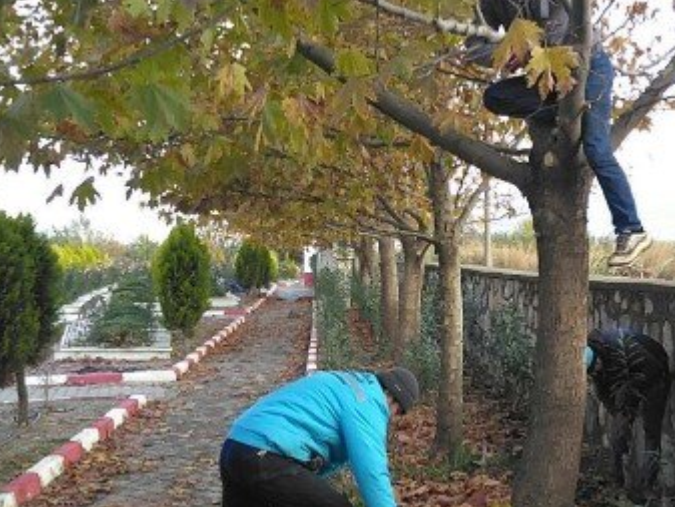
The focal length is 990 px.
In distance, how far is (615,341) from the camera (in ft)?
19.2

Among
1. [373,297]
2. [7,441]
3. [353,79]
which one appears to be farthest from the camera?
[373,297]

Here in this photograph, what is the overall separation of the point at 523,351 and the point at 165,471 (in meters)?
3.52

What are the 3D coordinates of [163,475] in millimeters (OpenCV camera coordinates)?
(-1482, 1912, 8625)

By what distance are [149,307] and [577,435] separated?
1538 cm

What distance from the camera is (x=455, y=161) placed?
861cm

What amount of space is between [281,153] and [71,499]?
3146mm

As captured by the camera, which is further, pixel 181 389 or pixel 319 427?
pixel 181 389

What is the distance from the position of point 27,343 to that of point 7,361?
0.27 meters

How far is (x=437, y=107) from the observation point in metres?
5.52

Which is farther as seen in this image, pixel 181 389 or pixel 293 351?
pixel 293 351

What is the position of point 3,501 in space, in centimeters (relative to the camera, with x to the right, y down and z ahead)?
(-238, 179, 732)

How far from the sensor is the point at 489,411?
984cm

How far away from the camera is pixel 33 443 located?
9739mm

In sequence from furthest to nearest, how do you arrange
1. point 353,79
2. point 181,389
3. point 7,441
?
point 181,389 → point 7,441 → point 353,79

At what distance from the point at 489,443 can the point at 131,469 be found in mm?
3176

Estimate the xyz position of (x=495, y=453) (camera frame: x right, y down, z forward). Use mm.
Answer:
(1257, 1592, 7716)

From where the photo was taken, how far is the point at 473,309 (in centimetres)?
1434

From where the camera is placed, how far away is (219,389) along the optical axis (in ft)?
45.7

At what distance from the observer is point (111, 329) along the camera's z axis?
19.2 m

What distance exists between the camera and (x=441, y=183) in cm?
865

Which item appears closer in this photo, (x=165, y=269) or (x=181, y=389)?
(x=181, y=389)

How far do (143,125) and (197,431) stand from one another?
22.1 ft
